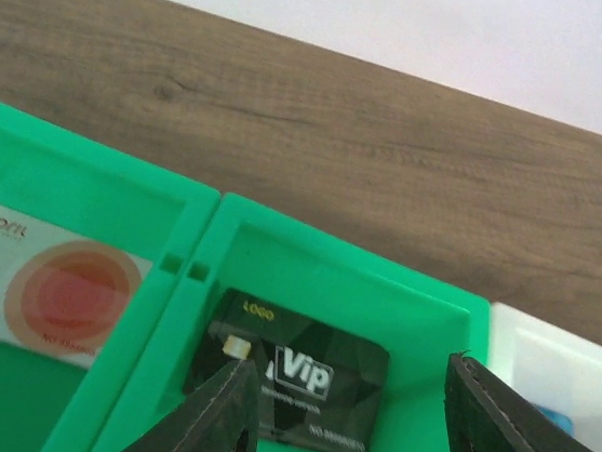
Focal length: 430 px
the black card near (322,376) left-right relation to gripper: Left.
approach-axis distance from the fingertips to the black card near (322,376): 8.4cm.
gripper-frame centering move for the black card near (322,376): Left: 1.4cm / down: 7.9cm.
